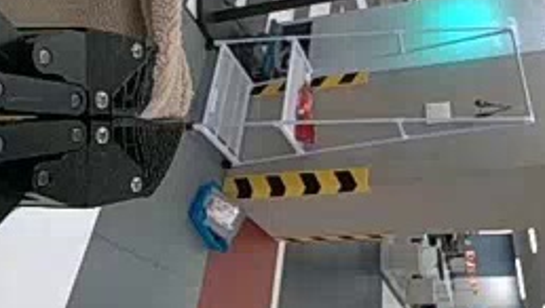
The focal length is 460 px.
point 505,222 distance from viewpoint ... 2.5 meters
point 444,85 depth from viewpoint ... 2.3 meters
point 527,51 camera distance ... 2.2 meters
point 406,11 z distance from camera ... 2.7 meters
